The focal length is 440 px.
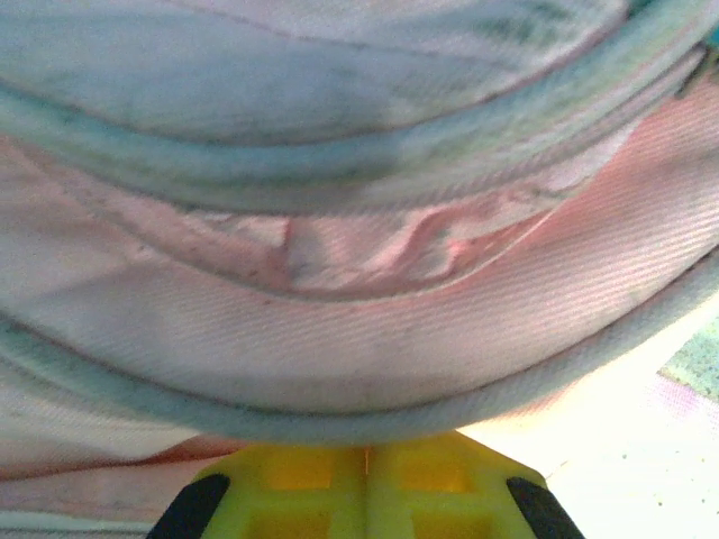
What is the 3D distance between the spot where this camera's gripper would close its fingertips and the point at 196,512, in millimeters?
44

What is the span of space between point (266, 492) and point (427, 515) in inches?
0.87

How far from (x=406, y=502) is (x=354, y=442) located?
1.6 centimetres

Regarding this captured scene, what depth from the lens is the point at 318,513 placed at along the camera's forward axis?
0.188 feet

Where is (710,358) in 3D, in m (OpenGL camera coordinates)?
(0.177, -0.045, -0.218)

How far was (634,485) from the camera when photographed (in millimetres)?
207

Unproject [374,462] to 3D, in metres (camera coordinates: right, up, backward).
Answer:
(0.002, -0.030, -0.067)

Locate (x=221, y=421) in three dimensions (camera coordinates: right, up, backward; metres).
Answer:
(-0.023, -0.025, -0.072)

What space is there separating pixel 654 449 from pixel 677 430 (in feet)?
0.05

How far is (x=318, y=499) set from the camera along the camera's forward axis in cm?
5.8

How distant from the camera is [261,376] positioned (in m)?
0.07

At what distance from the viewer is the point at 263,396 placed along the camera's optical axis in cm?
7.2

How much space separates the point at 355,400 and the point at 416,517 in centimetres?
2.1

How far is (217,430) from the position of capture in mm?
72

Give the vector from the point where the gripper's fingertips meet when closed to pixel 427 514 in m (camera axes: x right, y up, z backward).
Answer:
(0.008, 0.002, 0.036)

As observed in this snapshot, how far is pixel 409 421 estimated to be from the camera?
7.2 cm

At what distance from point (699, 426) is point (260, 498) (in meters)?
0.24

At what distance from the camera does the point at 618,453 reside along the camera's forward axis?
8.18 inches

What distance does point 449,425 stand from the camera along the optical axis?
0.238 ft
